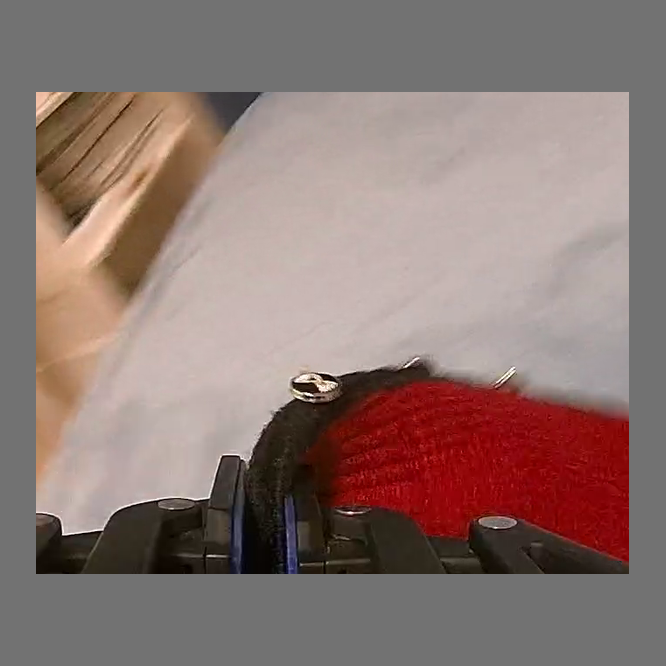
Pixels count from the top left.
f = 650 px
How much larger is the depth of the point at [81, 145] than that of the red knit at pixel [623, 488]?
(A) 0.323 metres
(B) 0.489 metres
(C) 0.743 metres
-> C
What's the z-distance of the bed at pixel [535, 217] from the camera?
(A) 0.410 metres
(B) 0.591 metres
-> B
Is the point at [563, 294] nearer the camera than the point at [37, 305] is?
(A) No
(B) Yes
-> B
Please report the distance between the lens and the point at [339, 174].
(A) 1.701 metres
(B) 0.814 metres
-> B
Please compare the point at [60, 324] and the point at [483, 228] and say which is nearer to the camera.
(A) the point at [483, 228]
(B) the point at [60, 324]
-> A
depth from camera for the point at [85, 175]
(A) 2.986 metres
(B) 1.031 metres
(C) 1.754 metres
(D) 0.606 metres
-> B
